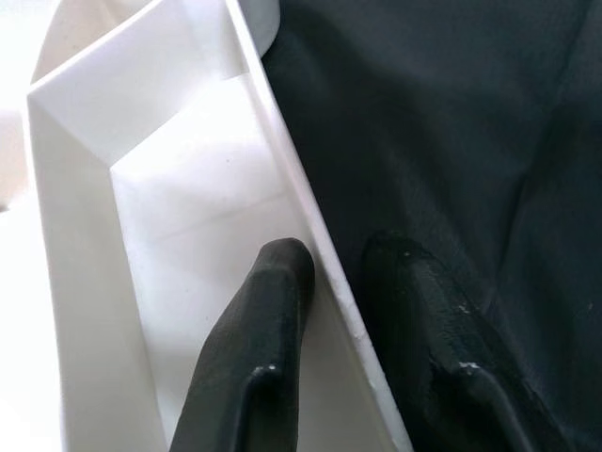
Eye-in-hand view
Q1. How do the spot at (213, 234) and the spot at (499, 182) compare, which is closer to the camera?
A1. The spot at (499, 182)

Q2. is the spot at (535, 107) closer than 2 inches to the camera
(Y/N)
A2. N

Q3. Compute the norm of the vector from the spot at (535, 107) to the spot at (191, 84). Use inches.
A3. ~5.1 inches

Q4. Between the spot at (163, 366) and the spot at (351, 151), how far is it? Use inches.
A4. ~3.8 inches

